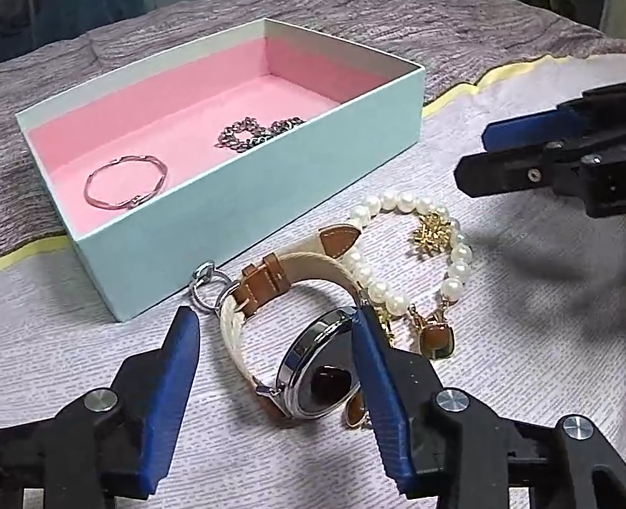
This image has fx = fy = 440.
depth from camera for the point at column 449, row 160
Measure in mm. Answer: 241 millimetres
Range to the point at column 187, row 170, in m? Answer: 0.244 metres
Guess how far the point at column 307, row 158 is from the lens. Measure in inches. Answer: 7.6 inches
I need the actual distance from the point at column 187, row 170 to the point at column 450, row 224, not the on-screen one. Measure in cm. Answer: 14.9 centimetres
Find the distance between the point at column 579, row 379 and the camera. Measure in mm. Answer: 141 millimetres
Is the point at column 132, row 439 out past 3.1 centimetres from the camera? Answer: Yes
